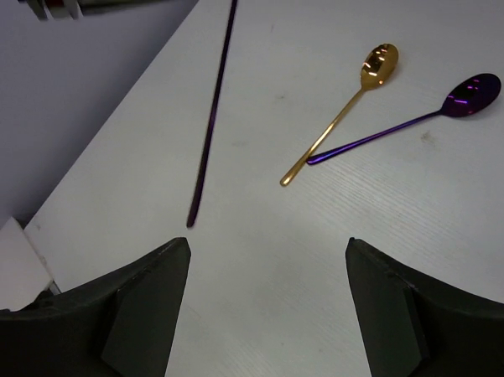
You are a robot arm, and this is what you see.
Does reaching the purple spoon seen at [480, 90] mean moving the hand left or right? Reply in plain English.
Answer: From the hand's current position, the purple spoon seen at [480, 90] is to the right.
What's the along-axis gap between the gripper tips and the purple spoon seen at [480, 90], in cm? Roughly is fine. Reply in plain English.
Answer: Looking down the gripper's axis, the fingertips are behind the purple spoon seen at [480, 90] by 21 centimeters.
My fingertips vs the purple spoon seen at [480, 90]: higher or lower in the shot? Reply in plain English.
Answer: In the shot, the fingertips appear lower than the purple spoon seen at [480, 90].
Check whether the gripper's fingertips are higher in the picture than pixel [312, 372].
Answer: Yes.
